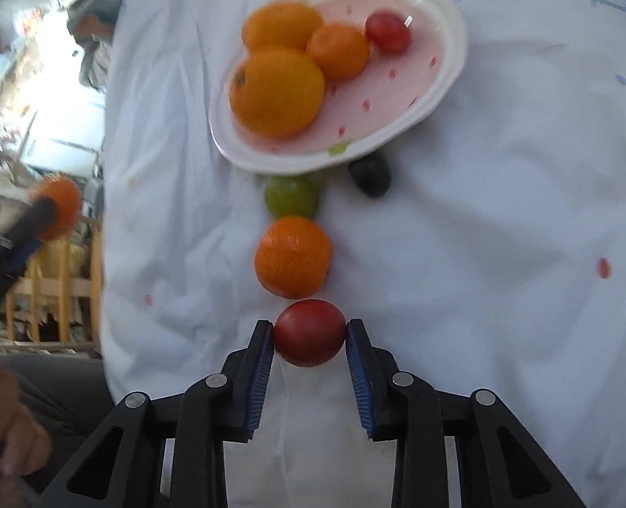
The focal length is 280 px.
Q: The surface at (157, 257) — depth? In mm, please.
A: 210 mm
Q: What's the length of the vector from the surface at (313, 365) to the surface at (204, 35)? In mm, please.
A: 373 mm
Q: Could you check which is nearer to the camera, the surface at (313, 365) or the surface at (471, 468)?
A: The surface at (471, 468)
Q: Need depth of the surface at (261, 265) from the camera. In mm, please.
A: 142 mm
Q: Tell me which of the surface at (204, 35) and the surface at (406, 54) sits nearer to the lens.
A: The surface at (406, 54)
